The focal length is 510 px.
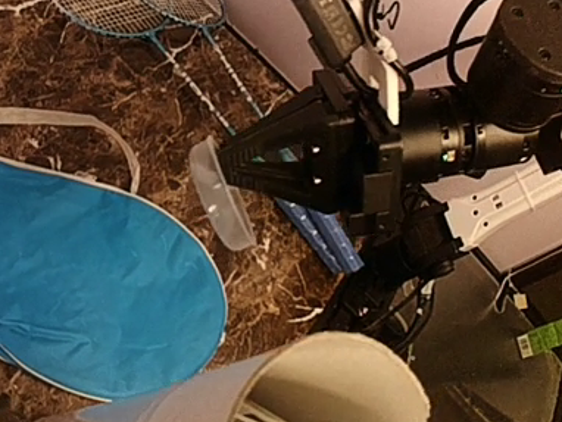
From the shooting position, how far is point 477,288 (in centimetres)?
83.2

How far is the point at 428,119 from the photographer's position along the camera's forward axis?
0.28 meters

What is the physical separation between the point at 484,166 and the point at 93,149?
422 mm

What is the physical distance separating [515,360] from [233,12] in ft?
2.61

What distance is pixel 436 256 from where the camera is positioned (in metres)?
0.59

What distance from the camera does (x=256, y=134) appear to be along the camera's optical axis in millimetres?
286

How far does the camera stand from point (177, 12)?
712 millimetres

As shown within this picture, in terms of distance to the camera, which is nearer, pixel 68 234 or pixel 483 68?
pixel 483 68

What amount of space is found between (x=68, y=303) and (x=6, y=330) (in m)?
0.07

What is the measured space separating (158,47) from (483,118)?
51.3 centimetres

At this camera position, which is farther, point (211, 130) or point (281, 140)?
point (211, 130)

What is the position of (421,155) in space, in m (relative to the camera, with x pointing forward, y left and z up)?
(0.282, -0.081, 0.031)

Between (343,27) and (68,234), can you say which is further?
(68,234)

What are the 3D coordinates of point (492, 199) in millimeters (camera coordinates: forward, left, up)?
(560, -248, 9)

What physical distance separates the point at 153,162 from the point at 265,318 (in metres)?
0.23

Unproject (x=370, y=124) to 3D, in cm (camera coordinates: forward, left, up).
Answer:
(27.0, -4.9, 4.6)

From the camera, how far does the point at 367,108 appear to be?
27.9cm

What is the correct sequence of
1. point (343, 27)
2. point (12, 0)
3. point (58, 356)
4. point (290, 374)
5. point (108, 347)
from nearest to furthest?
point (290, 374) < point (343, 27) < point (58, 356) < point (108, 347) < point (12, 0)

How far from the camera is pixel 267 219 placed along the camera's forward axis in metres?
0.64

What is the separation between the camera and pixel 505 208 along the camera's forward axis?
0.55 metres

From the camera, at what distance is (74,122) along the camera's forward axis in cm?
53.8

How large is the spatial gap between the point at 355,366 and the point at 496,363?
0.77 metres

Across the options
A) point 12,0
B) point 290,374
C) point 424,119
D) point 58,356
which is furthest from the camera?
point 12,0
